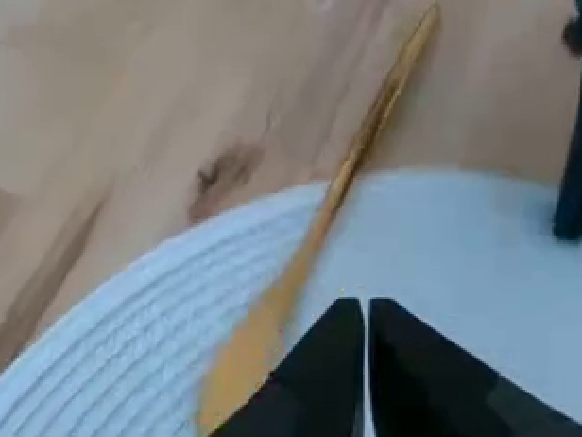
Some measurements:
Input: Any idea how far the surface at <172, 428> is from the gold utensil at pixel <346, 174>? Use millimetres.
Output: 105
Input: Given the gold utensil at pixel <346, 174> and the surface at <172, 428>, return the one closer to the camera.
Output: surface at <172, 428>
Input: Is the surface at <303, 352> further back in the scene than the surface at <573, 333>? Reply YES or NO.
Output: NO
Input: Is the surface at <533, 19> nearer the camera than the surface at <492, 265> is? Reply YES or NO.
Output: NO
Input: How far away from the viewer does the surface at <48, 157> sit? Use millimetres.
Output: 206
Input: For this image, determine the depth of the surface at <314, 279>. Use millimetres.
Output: 200
